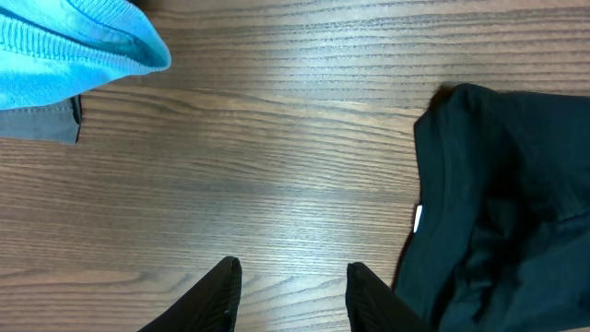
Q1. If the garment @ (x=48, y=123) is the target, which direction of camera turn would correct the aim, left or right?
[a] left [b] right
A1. a

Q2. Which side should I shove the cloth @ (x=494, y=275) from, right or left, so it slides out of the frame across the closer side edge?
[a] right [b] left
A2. b

